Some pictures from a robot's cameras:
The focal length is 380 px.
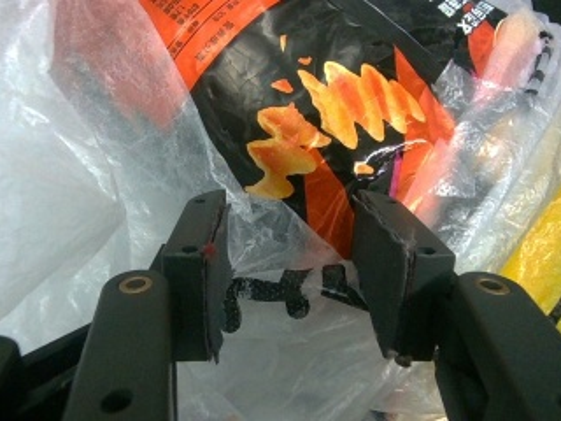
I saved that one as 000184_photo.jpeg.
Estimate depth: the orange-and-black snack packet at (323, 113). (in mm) 111 mm
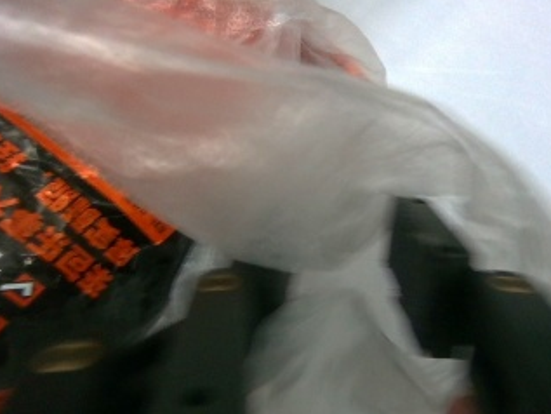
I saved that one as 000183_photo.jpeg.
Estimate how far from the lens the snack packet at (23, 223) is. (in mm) 88 mm
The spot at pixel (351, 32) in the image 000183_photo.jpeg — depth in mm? 203 mm
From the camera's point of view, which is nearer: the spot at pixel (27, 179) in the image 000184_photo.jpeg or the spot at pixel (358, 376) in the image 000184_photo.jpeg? the spot at pixel (358, 376) in the image 000184_photo.jpeg
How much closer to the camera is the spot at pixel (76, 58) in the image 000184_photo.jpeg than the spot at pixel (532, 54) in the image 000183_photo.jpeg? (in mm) 73 mm
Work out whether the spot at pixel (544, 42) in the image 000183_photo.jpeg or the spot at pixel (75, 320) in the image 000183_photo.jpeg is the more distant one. the spot at pixel (544, 42) in the image 000183_photo.jpeg
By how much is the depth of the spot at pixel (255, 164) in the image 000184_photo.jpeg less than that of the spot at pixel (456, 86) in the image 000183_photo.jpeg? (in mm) 84 mm
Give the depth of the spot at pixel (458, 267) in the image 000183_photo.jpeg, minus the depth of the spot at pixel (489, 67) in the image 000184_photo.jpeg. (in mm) -42 mm
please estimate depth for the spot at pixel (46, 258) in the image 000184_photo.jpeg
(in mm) 137 mm
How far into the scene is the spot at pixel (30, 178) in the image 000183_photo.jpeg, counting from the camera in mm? 91 mm
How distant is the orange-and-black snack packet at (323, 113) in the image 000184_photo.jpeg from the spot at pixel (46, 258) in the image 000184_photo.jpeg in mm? 113 mm
